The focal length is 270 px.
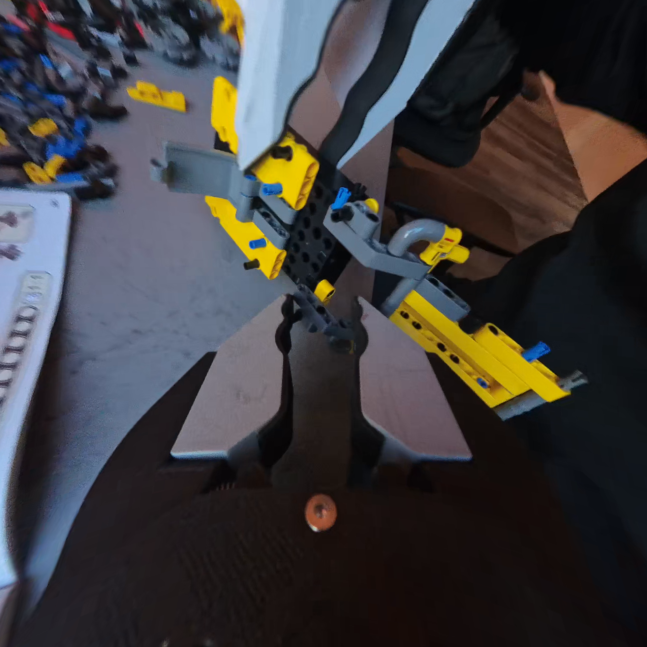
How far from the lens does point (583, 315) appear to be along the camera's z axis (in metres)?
0.178

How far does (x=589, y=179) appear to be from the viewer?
2.655 meters

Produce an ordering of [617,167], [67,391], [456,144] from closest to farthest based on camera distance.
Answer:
[67,391], [456,144], [617,167]

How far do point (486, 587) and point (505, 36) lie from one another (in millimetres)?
1126

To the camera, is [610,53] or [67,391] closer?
[67,391]

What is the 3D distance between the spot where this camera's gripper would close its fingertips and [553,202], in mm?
2778

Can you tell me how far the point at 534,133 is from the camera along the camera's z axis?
263.5 cm

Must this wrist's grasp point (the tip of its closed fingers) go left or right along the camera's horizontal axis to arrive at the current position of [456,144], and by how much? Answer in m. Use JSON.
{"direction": "right", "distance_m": 0.455}

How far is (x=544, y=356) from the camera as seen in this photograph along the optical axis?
0.181 m

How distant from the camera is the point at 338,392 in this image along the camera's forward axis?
17.1cm

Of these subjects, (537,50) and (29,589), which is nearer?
(29,589)

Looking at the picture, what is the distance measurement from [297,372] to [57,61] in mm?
267

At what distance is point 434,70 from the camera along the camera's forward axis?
0.121 meters

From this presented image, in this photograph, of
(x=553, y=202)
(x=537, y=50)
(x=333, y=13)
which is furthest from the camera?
(x=553, y=202)

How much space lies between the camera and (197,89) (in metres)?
0.235

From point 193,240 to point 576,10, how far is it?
0.349m

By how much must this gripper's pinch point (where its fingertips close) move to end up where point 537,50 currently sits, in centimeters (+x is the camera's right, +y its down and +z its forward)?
(19.8, -23.7, 9.8)

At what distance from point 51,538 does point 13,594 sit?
0.016 meters

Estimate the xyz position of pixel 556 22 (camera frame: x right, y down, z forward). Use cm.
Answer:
(19.5, -25.2, 22.7)

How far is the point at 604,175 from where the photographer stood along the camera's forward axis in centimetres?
259.3

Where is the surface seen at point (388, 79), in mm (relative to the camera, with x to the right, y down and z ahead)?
(28, -105, 117)

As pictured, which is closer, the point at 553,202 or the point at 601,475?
the point at 601,475

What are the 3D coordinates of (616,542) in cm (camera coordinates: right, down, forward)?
(14.4, 10.8, 13.3)

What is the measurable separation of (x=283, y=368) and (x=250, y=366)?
0.42 inches

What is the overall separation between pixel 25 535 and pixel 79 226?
0.484 ft

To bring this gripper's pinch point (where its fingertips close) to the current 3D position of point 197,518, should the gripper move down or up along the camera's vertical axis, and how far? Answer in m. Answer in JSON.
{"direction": "down", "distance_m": 0.050}

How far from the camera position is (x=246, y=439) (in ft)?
0.217
